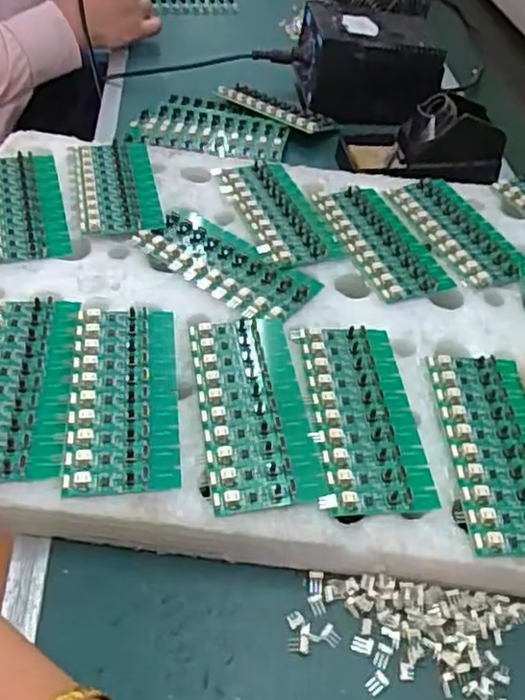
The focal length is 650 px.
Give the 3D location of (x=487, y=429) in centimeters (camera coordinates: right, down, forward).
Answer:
(13.7, 4.8, 39.2)

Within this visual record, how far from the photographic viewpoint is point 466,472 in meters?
0.369

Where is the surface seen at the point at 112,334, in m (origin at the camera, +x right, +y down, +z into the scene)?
(-0.097, -0.010, 0.426)

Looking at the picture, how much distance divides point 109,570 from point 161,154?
0.380 meters

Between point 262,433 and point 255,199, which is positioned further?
point 255,199

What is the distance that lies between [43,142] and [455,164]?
1.259 ft

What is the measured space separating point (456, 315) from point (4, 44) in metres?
0.578

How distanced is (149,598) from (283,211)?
322mm

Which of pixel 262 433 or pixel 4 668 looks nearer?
pixel 4 668

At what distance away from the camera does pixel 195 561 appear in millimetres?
364

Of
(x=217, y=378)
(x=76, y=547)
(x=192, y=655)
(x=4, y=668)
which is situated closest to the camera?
(x=4, y=668)

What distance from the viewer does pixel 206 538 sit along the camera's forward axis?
0.347m

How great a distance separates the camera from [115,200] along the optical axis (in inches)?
20.71

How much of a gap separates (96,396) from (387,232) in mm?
275

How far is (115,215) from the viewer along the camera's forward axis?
0.511 m

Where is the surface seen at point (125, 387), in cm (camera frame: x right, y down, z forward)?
(-8.3, 2.2, 39.8)

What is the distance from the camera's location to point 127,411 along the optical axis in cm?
38.4

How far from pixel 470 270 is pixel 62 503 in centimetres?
33.6

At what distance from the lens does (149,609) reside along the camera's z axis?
1.135 feet

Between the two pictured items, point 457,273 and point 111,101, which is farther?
point 111,101

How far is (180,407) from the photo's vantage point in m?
0.394

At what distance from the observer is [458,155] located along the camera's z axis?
0.621 meters

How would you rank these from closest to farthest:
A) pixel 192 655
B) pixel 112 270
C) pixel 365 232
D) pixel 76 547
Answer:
1. pixel 192 655
2. pixel 76 547
3. pixel 112 270
4. pixel 365 232
